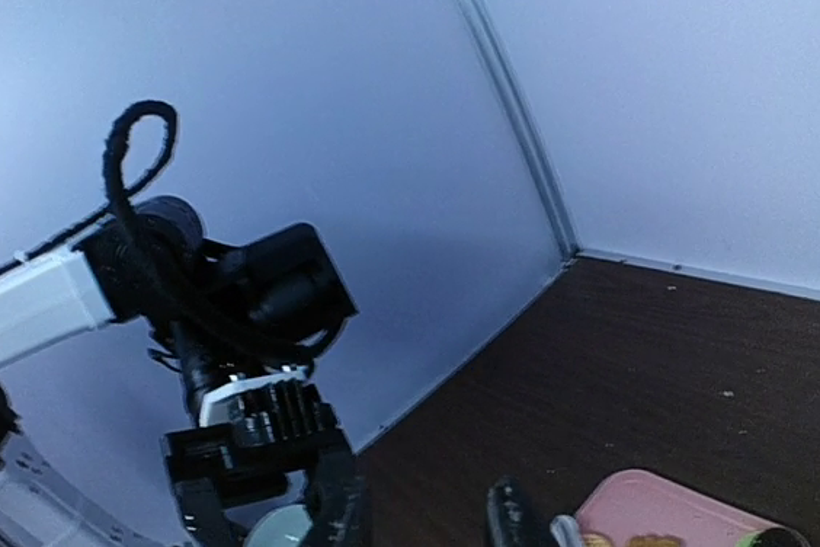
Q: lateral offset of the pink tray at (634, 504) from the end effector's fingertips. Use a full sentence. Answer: With respect to the gripper tips, the lateral displacement of the pink tray is 20.0 centimeters to the right.
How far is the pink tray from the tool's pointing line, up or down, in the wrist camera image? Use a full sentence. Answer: The vertical component of the pink tray's offset from the gripper axis, in the wrist image, is 30.0 centimeters down.
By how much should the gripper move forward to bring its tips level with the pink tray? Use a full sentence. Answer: Along the gripper's pointing direction, the pink tray lies ahead of the fingertips by 19.2 centimeters.
